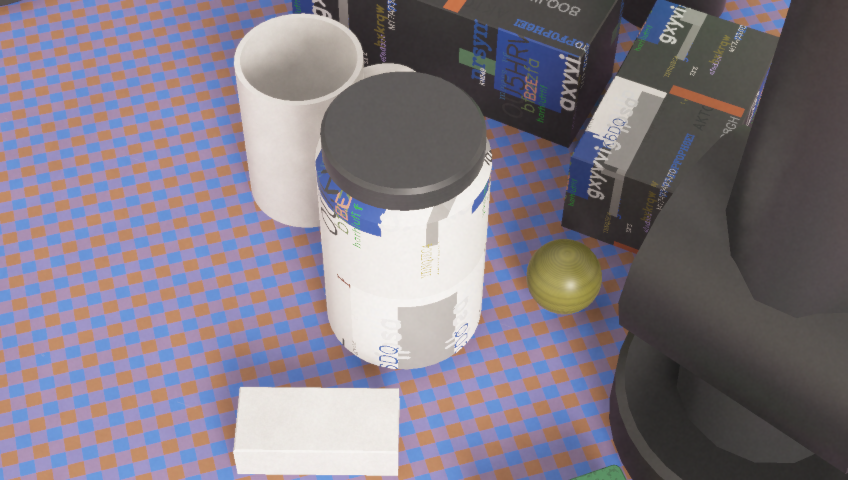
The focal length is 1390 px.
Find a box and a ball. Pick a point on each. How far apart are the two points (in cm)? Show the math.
Box: at (662, 119), depth ≈ 74.9 cm
Ball: at (564, 276), depth ≈ 71.5 cm
Gap across the image ≈ 10.1 cm
Depth gap = 74.9 − 71.5 = 3.4 cm
Straight-line distance = √(gap across the image² + depth gap²) = √(10.1² + 3.4²) = 10.7 cm
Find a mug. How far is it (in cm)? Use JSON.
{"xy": [293, 127], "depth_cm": 71.3}
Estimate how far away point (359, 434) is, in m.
0.671
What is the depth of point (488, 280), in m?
0.757
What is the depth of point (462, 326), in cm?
70.7
